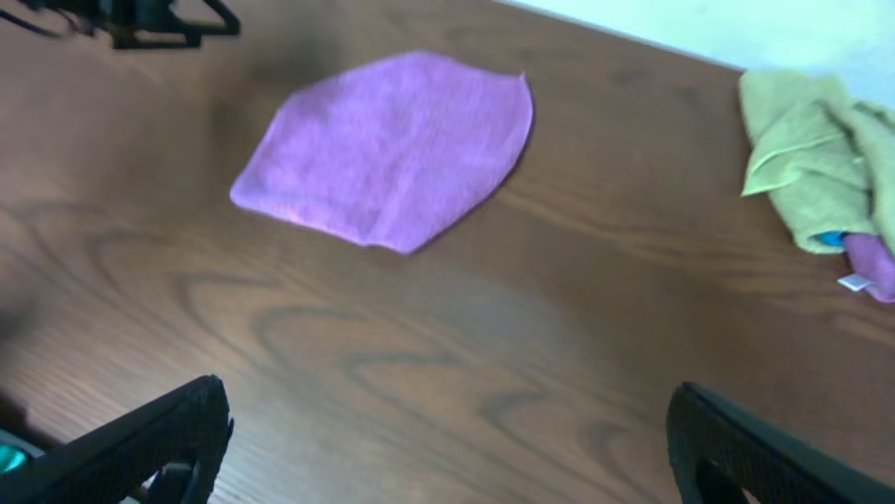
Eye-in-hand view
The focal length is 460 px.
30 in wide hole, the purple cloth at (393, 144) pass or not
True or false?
true
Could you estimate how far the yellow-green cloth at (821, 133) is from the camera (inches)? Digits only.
19
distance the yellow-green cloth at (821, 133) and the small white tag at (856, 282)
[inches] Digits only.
6
